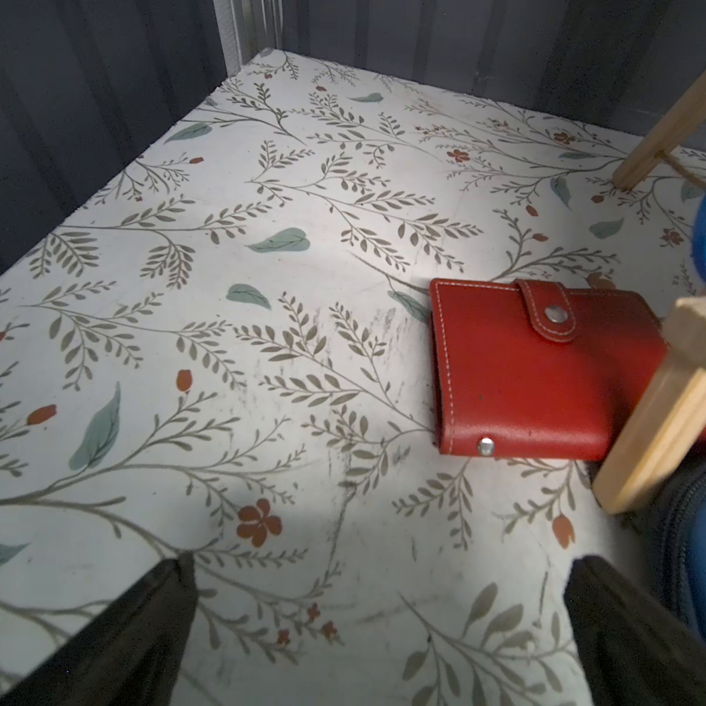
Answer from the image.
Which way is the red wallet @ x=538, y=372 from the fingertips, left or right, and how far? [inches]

2.5 inches to the right

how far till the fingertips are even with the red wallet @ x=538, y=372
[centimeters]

7.4 centimeters

